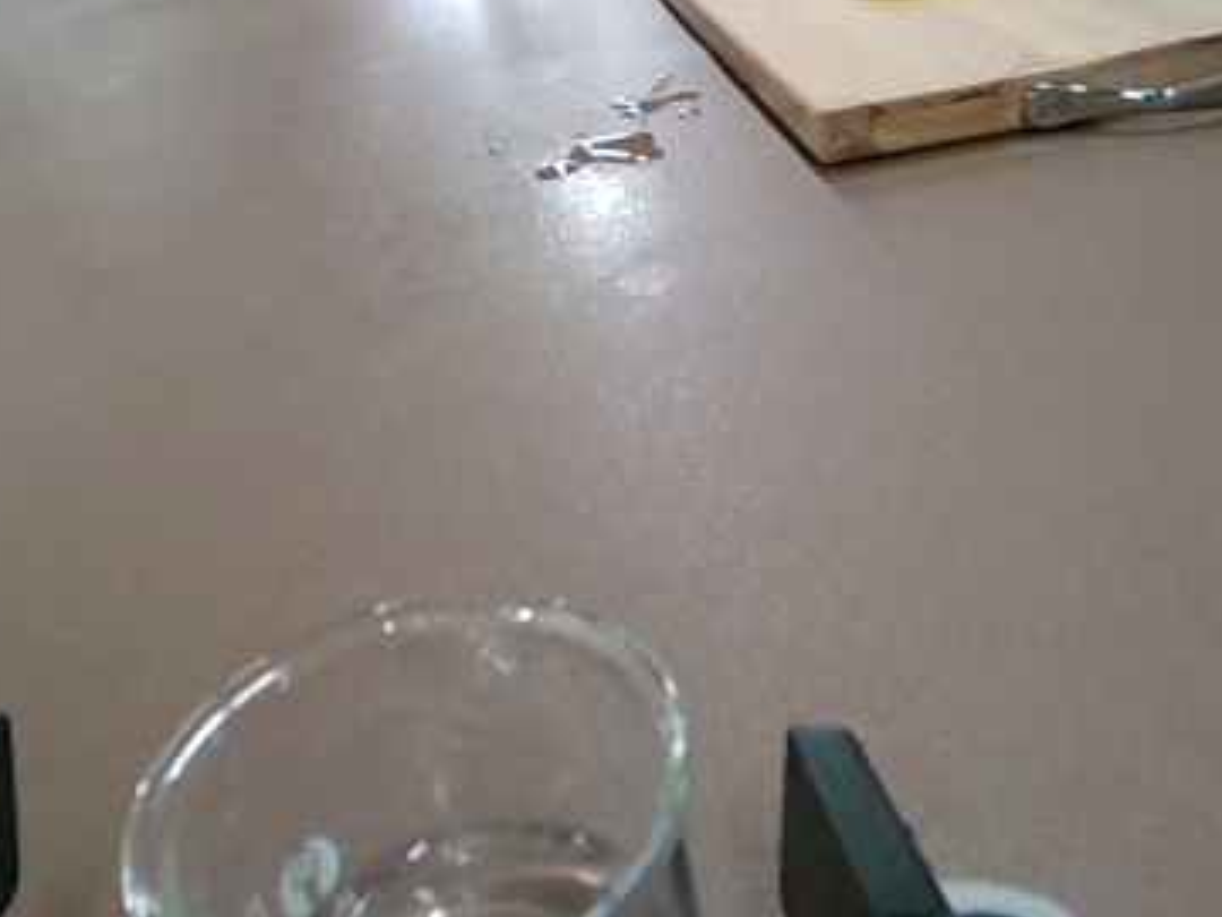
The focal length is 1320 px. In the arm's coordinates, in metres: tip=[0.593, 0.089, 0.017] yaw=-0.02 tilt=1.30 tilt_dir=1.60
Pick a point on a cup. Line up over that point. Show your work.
Cup: at (402, 860)
Going straight down, the gripper lands at: (447, 878)
Gap right in the picture ≈ -0.006 m
Gap up in the picture ≈ 0.004 m
Picture right, in the arm's axes = (cos(yaw), sin(yaw)) = (cos(-0.02), sin(-0.02)) = (1.000, -0.020)
Picture up, in the arm's axes = (-sin(yaw), cos(yaw)) = (0.020, 1.000)
Move = gap right · picture right + gap up · picture up = -0.006 · (1.000, -0.020) + 0.004 · (0.020, 1.000) = (-0.006, 0.004) m
Goal = tip + move = (0.593, 0.089) + (-0.006, 0.004) = (0.587, 0.093) m
Distance to move = √((-0.006)² + 0.004²) = 0.007 m
Lined up before moving (within 0.02 m)? 0.007 < 0.02, so yes
